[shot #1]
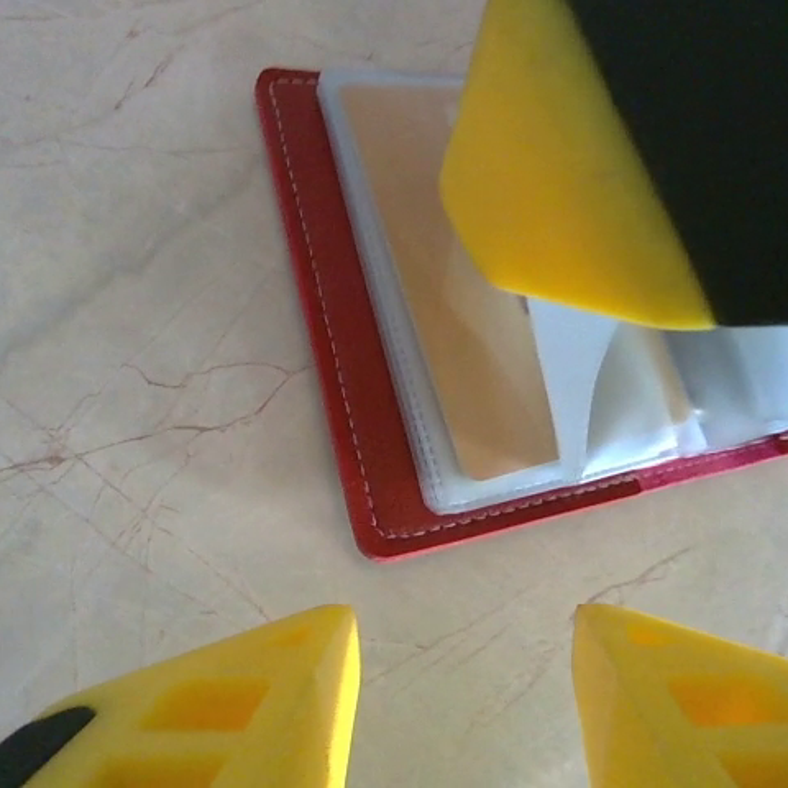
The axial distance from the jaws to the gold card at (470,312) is 5.4 centimetres.
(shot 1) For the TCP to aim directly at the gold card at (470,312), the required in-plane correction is 0.1 centimetres to the right and 3.1 centimetres up.
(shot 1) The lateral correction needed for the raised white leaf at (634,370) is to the right.
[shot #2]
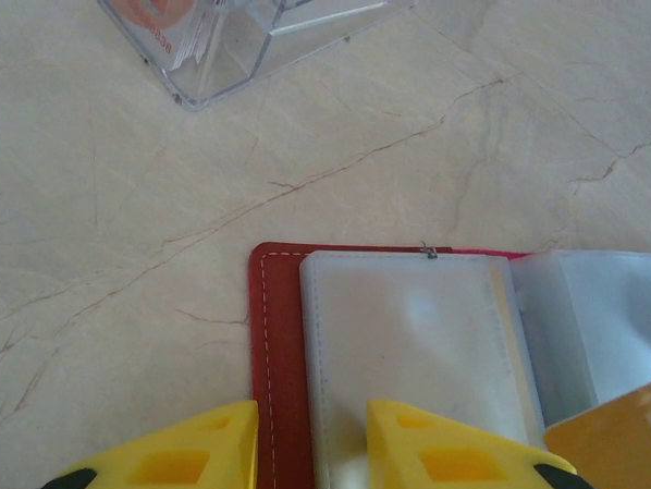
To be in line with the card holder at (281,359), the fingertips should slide 0.7 centimetres to the left.
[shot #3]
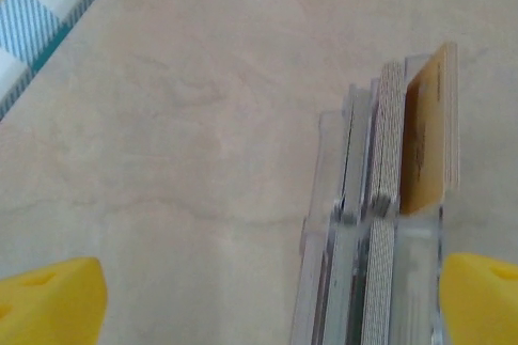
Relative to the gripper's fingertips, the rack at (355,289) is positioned 4.7 centimetres to the right, 11.0 centimetres down and 9.5 centimetres forward.
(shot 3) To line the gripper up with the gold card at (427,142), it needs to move 8.6 centimetres to the right.
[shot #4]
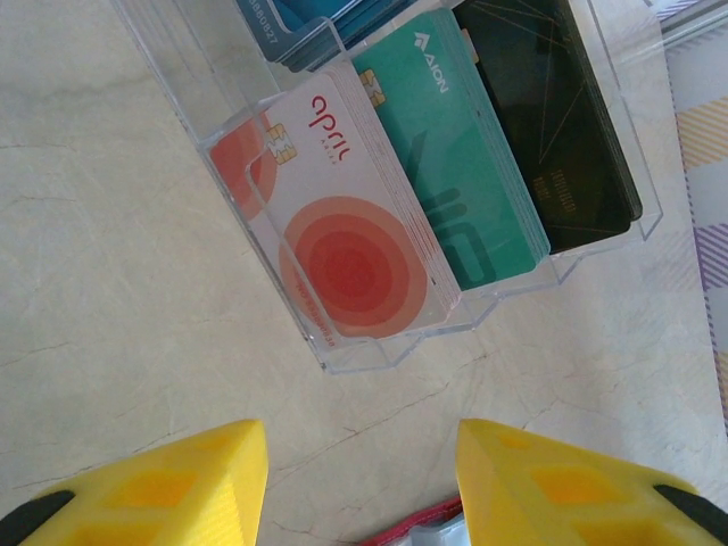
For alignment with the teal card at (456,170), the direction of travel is right.
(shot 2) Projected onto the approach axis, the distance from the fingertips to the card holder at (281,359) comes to 1.4 centimetres.
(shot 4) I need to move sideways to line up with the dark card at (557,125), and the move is 6.3 centimetres to the right.
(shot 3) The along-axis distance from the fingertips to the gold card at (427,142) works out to 12.9 centimetres.
